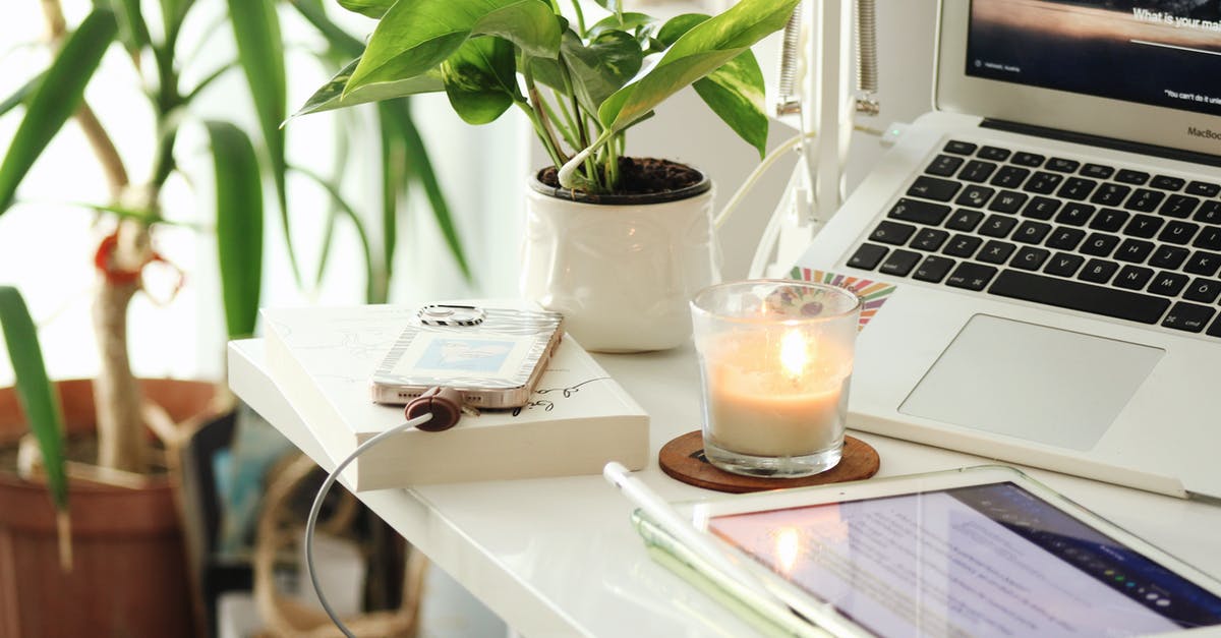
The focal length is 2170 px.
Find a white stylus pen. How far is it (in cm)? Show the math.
Position in the image: (702, 544)
Edges: (604, 466), (824, 634)
Size in the image = sqrt((824 - 604)**2 + (634 - 466)**2) = 277 px
Physical size ~ 11.3 cm
Depth = focal length * physical size / size in the image = 2170 * 11.3 / 277 = 88.5 cm
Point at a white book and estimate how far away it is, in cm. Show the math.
Position in the image: (466, 449)
Edges: (269, 368), (646, 449)
Size in the image = sqrt((646 - 269)**2 + (449 - 368)**2) = 386 px
Physical size ~ 17.8 cm
Depth = focal length * physical size / size in the image = 2170 * 17.8 / 386 = 100.1 cm
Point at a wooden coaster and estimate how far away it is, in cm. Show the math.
Position in the image: (718, 479)
Edges: (661, 467), (877, 469)
Size in the image = sqrt((877 - 661)**2 + (469 - 467)**2) = 216 px
Physical size ~ 10.0 cm
Depth = focal length * physical size / size in the image = 2170 * 10.0 / 216 = 100.5 cm
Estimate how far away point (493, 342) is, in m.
1.067
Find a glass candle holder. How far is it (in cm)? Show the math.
Position in the image: (774, 375)
Edges: (771, 475), (776, 280)
Size in the image = sqrt((776 - 771)**2 + (475 - 280)**2) = 195 px
Physical size ~ 8.9 cm
Depth = focal length * physical size / size in the image = 2170 * 8.9 / 195 = 99.0 cm
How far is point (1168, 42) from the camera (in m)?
1.151
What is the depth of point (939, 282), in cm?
112.4
